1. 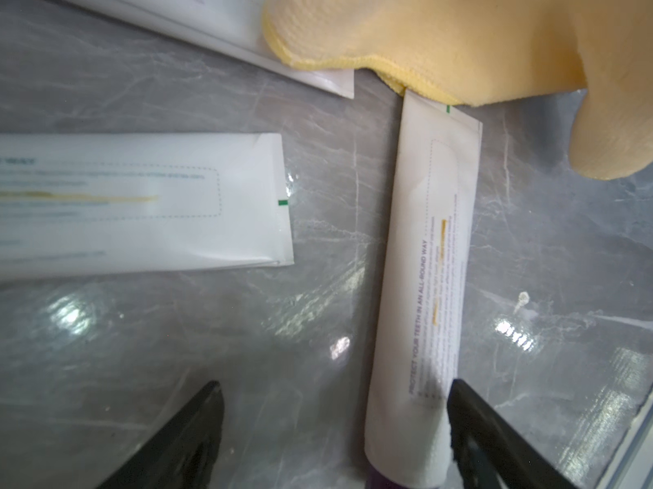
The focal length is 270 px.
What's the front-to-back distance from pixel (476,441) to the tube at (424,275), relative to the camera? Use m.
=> 0.036
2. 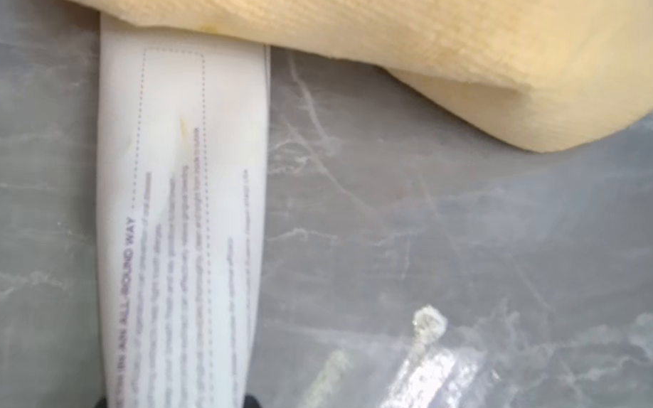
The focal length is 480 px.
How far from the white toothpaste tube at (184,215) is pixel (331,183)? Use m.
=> 0.046
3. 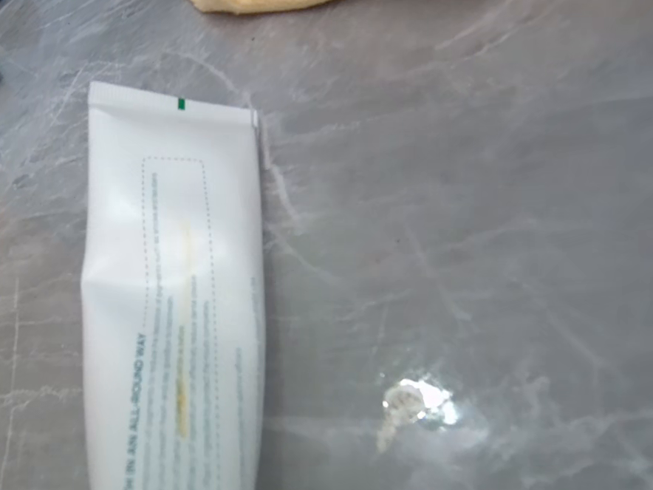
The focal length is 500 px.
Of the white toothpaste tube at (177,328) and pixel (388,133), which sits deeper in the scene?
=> pixel (388,133)
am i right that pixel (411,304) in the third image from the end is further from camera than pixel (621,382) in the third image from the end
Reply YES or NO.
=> NO.
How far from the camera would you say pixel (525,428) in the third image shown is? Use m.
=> 0.103
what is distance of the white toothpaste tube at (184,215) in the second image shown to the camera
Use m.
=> 0.102
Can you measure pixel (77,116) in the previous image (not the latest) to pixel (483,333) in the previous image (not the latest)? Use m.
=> 0.114
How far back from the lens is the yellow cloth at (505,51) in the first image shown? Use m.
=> 0.112
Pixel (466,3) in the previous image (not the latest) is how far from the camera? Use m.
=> 0.111
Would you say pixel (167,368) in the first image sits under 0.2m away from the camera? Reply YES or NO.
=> YES.
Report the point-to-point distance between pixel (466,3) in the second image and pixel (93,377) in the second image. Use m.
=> 0.109
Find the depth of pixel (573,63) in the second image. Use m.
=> 0.132
